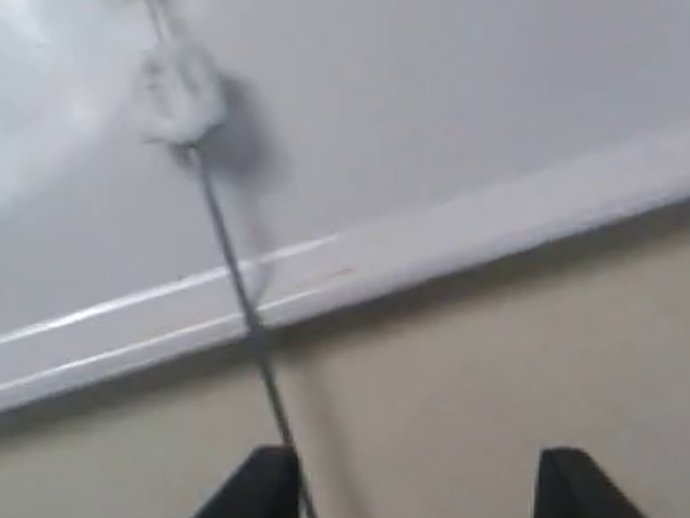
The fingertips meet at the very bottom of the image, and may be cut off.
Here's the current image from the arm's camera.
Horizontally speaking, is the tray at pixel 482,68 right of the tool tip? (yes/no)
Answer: yes
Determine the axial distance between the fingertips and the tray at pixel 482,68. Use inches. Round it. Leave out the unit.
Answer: 5
